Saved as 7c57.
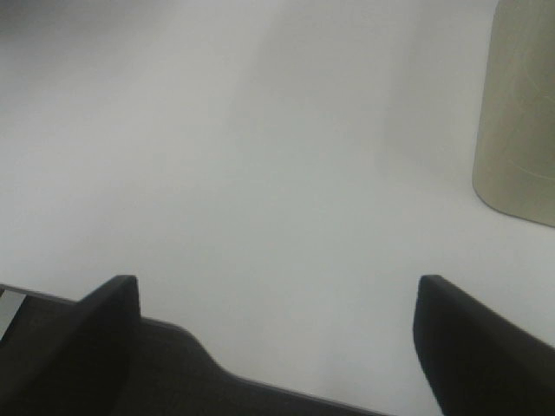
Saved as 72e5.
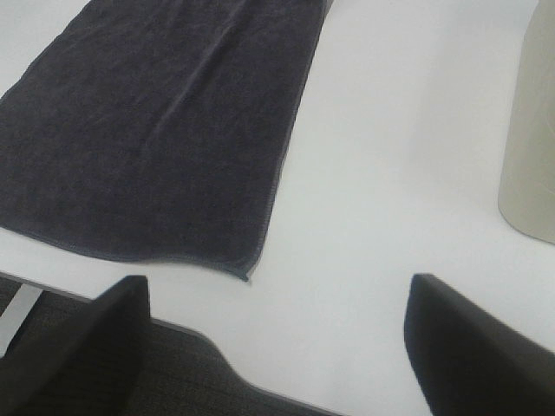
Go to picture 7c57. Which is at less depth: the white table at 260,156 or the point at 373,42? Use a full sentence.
Of the white table at 260,156 and the point at 373,42, the lower depth value goes to the white table at 260,156.

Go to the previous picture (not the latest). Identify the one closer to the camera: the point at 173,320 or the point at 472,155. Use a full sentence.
Between the point at 173,320 and the point at 472,155, the one closer to the camera is the point at 173,320.

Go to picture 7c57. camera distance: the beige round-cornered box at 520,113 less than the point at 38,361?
No.

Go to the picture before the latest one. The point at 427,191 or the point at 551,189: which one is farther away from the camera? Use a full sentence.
For the point at 427,191 versus the point at 551,189, the deeper object is the point at 427,191.

